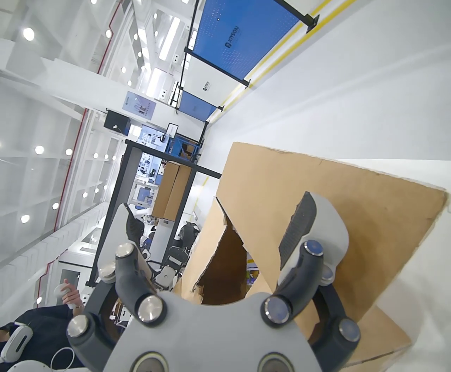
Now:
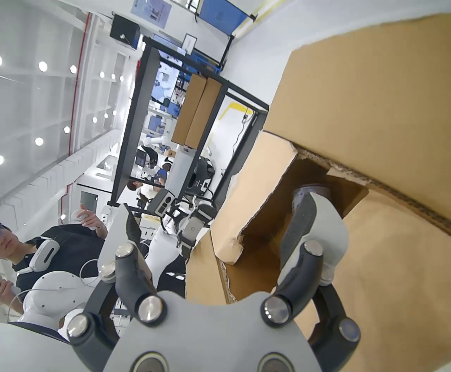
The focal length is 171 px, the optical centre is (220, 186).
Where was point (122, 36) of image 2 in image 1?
[114, 126]
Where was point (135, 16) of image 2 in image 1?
[126, 111]
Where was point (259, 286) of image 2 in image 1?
hidden
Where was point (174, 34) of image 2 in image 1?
[159, 123]
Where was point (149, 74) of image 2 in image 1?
[132, 162]
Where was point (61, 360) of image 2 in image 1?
out of view
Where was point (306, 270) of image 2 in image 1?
on the gripper
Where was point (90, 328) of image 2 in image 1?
on the gripper
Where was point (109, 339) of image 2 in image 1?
on the gripper
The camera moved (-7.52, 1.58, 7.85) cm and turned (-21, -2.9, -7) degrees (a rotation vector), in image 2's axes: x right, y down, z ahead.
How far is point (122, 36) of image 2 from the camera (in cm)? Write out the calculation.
Match in image 1: (114, 126)
Lens distortion: too large to triangulate
Estimated depth ≈ 305.7 cm
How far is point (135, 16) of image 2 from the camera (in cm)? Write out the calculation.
Match in image 1: (126, 111)
Lens distortion: too large to triangulate
Estimated depth ≈ 288.3 cm
